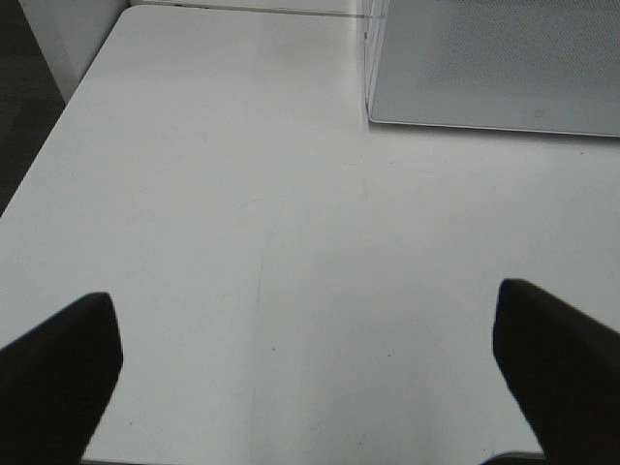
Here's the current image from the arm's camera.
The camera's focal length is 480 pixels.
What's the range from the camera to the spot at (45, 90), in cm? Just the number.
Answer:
166.5
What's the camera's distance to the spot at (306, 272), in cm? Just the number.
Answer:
42.7
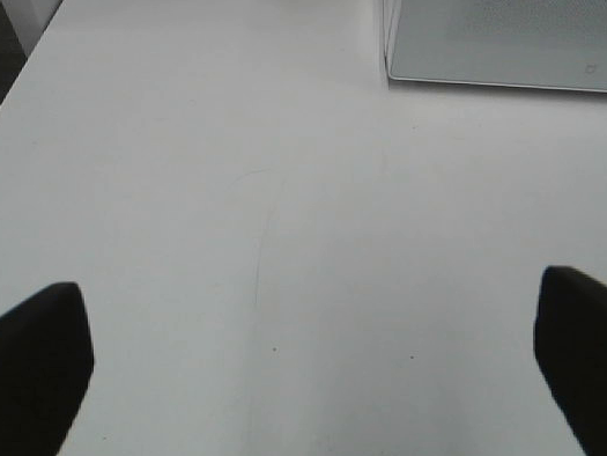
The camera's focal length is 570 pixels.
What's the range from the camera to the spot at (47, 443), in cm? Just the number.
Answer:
10.8
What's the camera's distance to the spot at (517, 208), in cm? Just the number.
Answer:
45.7
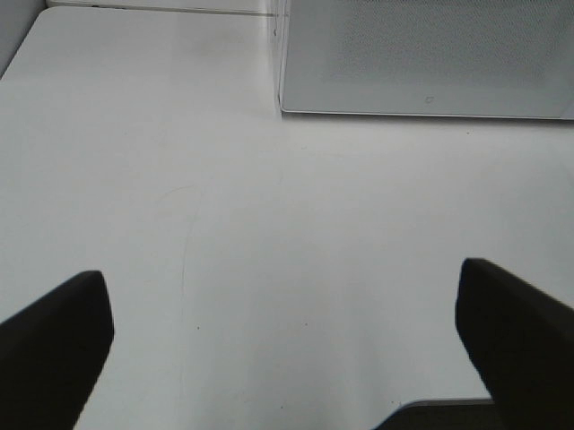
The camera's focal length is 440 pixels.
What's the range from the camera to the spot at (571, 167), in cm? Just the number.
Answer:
51.5
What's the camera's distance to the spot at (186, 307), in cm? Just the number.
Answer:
37.9
